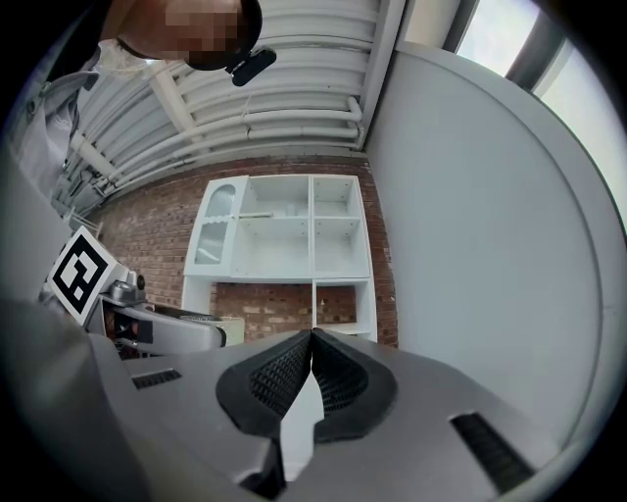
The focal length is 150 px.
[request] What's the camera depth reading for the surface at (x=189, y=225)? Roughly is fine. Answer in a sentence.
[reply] The image puts the surface at (x=189, y=225) at a depth of 89 cm.
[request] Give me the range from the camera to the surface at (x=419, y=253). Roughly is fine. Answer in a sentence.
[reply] In this image, the depth of the surface at (x=419, y=253) is roughly 61 cm.
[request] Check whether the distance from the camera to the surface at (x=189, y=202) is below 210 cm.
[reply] yep
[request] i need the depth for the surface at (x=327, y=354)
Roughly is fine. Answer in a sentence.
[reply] From the lens, the surface at (x=327, y=354) is about 8 cm away.
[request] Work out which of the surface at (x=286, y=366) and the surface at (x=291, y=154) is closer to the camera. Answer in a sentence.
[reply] Of the surface at (x=286, y=366) and the surface at (x=291, y=154), the lower depth value goes to the surface at (x=286, y=366).
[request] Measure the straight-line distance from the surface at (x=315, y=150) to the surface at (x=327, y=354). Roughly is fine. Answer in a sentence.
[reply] The actual distance between the surface at (x=315, y=150) and the surface at (x=327, y=354) is close to 142 cm.
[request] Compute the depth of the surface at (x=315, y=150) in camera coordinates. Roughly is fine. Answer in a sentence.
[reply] The camera sees the surface at (x=315, y=150) at a depth of 115 cm.
